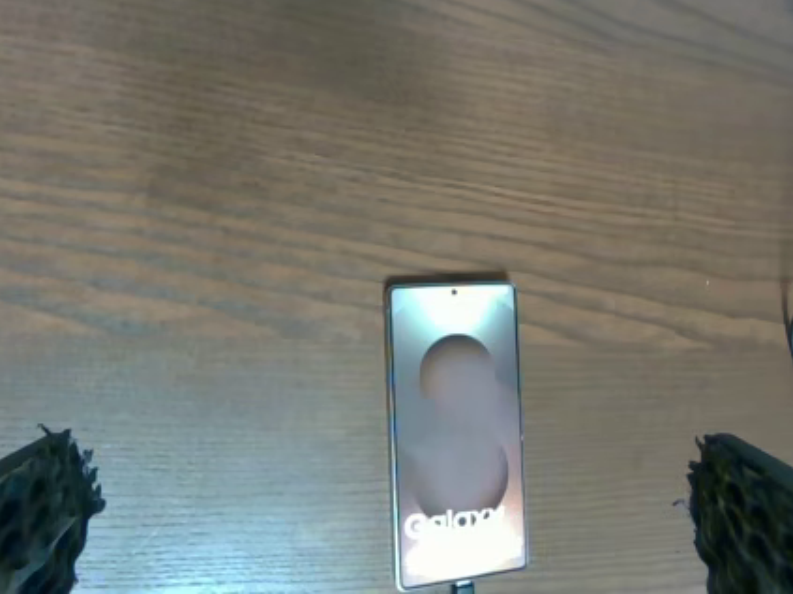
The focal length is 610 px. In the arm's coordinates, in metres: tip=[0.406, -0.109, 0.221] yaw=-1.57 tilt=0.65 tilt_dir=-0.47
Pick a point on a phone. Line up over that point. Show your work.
Phone: pixel (460, 531)
Where the gripper would land: (230, 371)
Offset right in the picture ≈ 0.124 m
Offset up in the picture ≈ -0.086 m
Picture right, in the arm's axes = (cos(yaw), sin(yaw)) = (cos(-1.57), sin(-1.57)) = (0.001, -1.000)
Picture up, in the arm's axes = (-sin(yaw), cos(yaw)) = (1.000, 0.001)
Move = offset right × picture right + offset up × picture up = 0.124 × (0.001, -1.000) + (-0.086) × (1.000, 0.001) = (-0.086, -0.124) m
Target = tip + move = (0.406, -0.109) + (-0.086, -0.124) = (0.320, -0.233) m
Distance to move = √((-0.086)² + (-0.124)²) = 0.151 m
Lined up before the move (within 0.02 m)? 0.151 ≥ 0.02, so no
